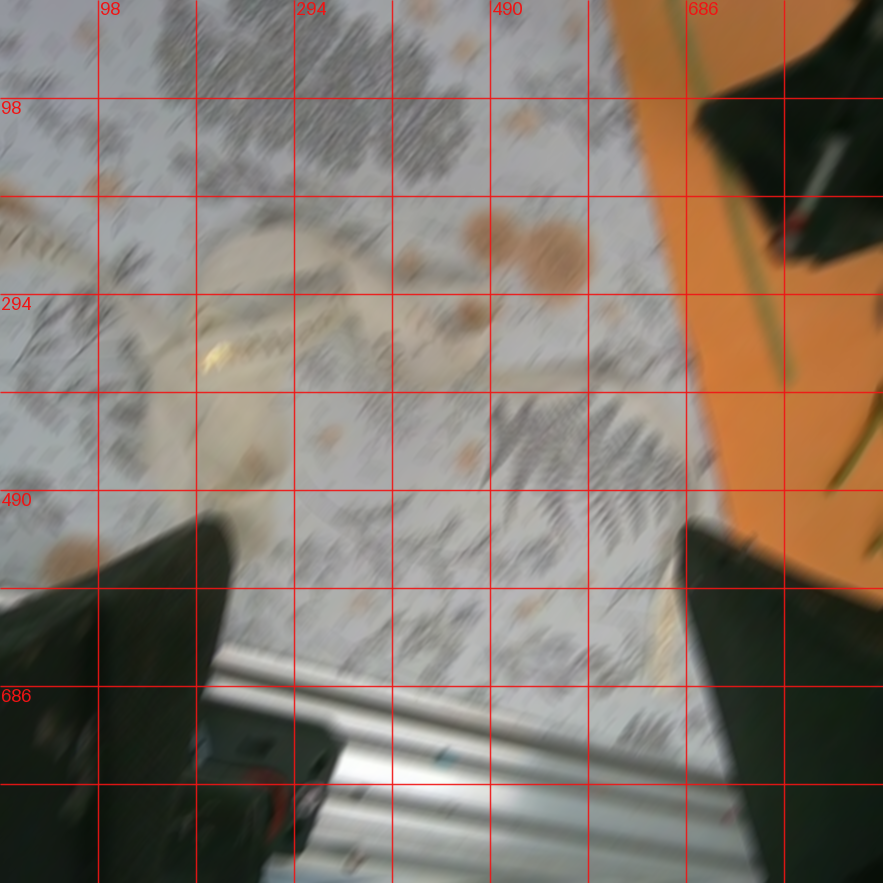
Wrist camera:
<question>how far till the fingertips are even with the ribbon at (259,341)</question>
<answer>~0.174 meters</answer>
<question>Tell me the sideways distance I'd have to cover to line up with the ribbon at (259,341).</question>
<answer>left by 0.091 meters</answer>
